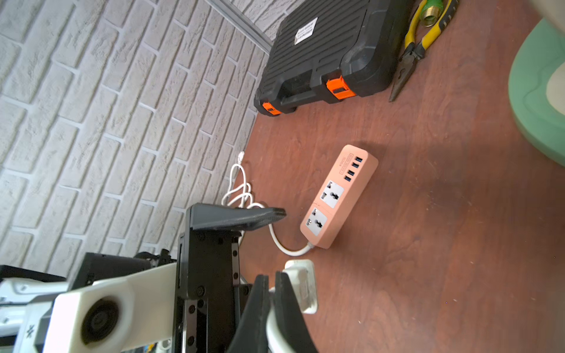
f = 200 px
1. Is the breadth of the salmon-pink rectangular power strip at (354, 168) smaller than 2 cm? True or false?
false
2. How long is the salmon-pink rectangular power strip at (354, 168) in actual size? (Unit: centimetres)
15.7 cm
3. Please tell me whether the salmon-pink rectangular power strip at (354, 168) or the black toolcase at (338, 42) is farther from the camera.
the black toolcase
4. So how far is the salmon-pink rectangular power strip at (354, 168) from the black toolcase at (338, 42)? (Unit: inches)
8.3 in
